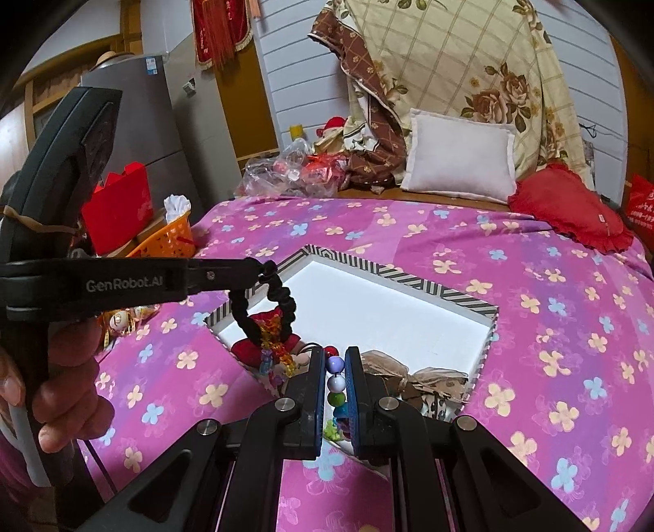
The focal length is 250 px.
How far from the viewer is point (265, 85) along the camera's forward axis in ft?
3.100

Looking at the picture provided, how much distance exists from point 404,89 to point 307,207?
2.104 feet

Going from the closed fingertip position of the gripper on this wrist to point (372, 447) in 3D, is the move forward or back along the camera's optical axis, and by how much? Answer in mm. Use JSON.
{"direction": "back", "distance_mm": 63}

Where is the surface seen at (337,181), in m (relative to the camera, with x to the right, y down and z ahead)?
(0.028, -0.397, 0.859)

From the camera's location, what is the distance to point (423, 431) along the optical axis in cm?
6.4

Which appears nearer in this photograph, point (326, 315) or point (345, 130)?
point (326, 315)

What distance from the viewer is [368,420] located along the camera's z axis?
0.074m

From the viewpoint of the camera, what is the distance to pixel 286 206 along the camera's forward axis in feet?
2.495

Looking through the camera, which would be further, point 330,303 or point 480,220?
point 480,220

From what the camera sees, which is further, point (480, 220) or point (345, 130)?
point (345, 130)

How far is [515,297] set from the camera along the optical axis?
1.003 feet

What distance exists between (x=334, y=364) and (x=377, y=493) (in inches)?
5.98

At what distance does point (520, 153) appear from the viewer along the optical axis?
2.063ft

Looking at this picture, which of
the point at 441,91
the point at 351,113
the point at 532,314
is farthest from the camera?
the point at 351,113

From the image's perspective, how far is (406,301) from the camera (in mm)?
340

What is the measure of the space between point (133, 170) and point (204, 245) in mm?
304

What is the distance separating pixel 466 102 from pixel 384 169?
0.459 m

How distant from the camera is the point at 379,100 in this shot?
689 millimetres

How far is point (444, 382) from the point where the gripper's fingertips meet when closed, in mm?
128

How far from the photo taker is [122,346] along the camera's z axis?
1.230ft

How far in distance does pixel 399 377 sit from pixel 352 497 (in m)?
0.123

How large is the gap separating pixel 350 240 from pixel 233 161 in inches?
50.35

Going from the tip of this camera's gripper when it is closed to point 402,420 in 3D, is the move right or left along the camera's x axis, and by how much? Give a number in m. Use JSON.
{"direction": "right", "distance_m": 0.022}

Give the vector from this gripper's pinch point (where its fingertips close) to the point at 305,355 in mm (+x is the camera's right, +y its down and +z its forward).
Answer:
(-30, 40, 164)

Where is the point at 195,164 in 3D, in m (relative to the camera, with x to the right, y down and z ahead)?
(-0.977, -0.922, 1.481)

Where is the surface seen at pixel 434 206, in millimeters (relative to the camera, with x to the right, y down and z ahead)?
(270, -217, 581)

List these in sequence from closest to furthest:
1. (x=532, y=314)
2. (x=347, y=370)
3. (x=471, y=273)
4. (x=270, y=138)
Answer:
(x=347, y=370), (x=532, y=314), (x=471, y=273), (x=270, y=138)
